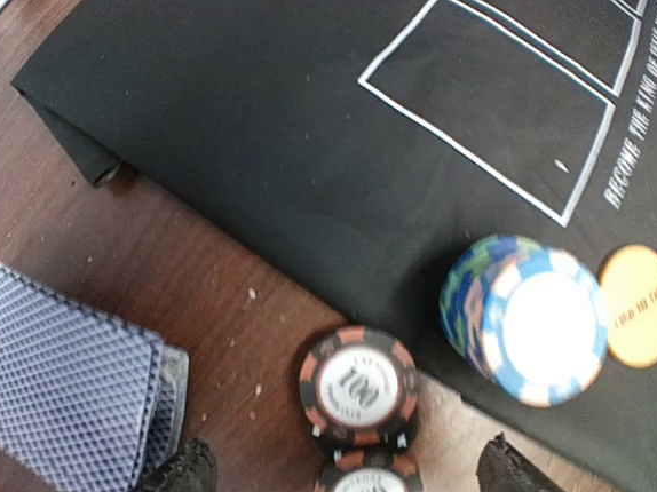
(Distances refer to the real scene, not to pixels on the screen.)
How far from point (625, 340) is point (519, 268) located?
7.8 centimetres

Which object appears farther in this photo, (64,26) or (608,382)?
(64,26)

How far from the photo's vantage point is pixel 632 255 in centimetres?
12.3

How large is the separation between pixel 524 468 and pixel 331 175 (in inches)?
4.18

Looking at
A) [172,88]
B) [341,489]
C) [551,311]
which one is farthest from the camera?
[172,88]

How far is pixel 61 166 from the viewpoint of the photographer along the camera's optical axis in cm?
14.7

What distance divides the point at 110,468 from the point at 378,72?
173mm

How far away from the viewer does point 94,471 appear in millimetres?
99

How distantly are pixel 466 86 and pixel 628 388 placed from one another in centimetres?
13.9

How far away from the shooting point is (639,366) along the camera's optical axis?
0.379 ft

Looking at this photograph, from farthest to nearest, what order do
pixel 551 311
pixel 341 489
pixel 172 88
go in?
pixel 172 88, pixel 341 489, pixel 551 311

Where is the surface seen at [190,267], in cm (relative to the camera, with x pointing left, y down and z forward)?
(5.1, 0.7, 13.7)

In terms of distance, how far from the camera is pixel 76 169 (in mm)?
146

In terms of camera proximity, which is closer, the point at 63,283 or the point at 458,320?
the point at 458,320

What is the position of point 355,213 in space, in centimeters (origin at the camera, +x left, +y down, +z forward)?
(-0.9, -1.1, 13.0)

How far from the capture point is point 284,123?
134 mm

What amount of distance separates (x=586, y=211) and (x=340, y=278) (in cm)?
10.1

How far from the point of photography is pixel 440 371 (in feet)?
0.41

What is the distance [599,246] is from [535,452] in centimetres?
8.5

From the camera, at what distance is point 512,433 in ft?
0.40

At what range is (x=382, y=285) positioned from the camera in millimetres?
128

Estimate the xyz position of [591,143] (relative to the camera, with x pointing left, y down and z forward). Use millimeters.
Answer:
(-110, -45, 133)

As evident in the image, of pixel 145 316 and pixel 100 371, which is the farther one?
pixel 145 316
